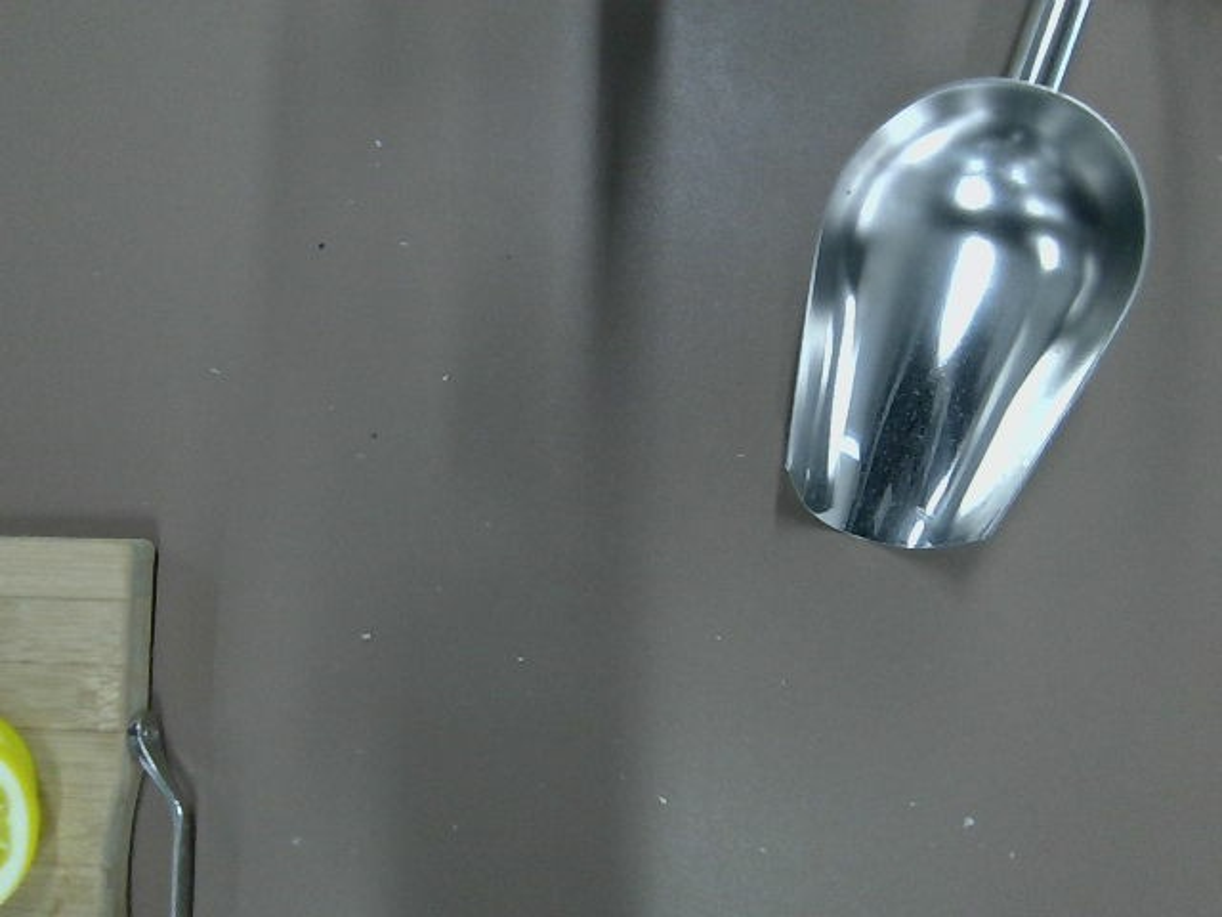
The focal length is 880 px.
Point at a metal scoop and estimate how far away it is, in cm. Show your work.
Location: (982, 239)
Edge pixels: (819, 518), (1070, 99)
Span in pixels = sqrt((1070 - 819)**2 + (518 - 99)**2) = 488 px
Real span ~ 15.0 cm
Depth = focal length * real span / span in pixels = 880 * 15.0 / 488 = 27.0 cm
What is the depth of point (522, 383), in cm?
31.9
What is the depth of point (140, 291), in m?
0.329
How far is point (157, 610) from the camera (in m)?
0.320
